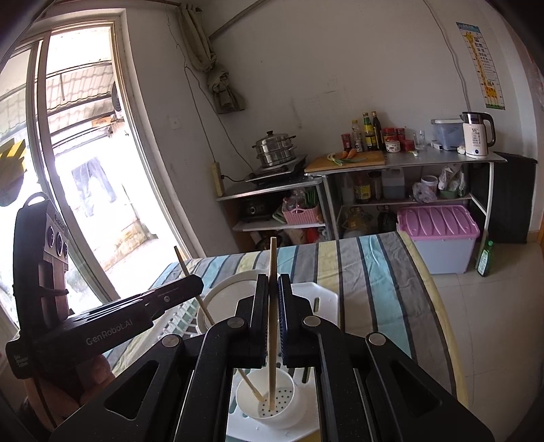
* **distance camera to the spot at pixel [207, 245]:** 1.35 metres
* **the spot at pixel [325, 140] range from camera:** 1.37 metres
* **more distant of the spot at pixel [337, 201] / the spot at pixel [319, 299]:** the spot at pixel [337, 201]
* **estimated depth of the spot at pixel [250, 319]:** 0.08 metres
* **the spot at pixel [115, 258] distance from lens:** 2.87 metres
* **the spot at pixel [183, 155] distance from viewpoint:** 1.17 metres
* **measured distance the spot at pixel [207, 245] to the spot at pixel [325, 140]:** 1.09 metres
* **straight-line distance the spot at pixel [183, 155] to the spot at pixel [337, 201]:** 1.00 metres
